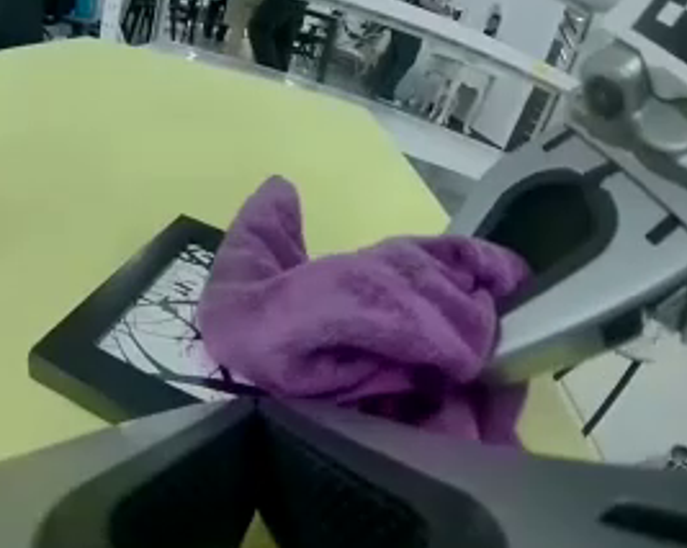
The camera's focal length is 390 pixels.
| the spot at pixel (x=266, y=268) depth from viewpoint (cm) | 15.6 |
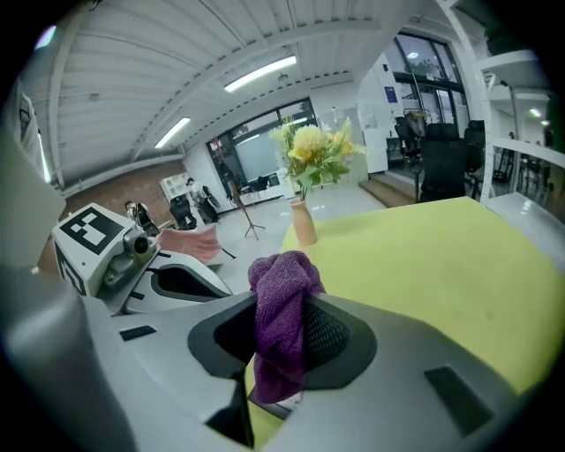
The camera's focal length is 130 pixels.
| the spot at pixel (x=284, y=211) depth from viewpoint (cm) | 299.4 |
